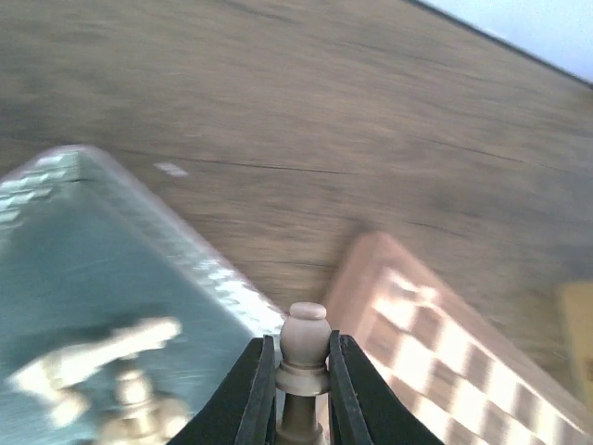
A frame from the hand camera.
1. depth of the spot at pixel x=26, y=140
A: 19.4 centimeters
B: 40.8 centimeters
A: 19.4 centimeters
2. What's the camera-distance offset of the spot at pixel x=115, y=141 beyond the spot at pixel x=89, y=415?
A: 17.4 centimeters
B: 10.8 centimeters
C: 6.6 centimeters
D: 4.1 centimeters
D: 4.1 centimeters
3. Which is further off, the spot at pixel x=157, y=336 or the spot at pixel x=470, y=352?
A: the spot at pixel x=470, y=352
B: the spot at pixel x=157, y=336
A: the spot at pixel x=470, y=352
